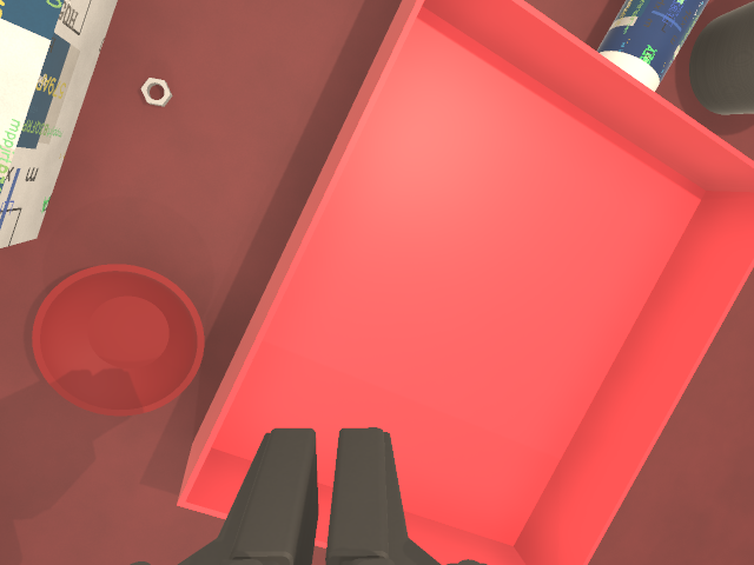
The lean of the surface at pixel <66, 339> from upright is 48°.
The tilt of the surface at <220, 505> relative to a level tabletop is 89°.
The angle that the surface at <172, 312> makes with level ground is 40°.
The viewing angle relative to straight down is 17°.
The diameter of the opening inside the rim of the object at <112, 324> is 7.8 cm.
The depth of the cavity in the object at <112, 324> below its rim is 1.8 cm.
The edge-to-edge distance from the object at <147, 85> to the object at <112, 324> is 8.7 cm.
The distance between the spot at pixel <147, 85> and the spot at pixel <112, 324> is 13.3 cm.
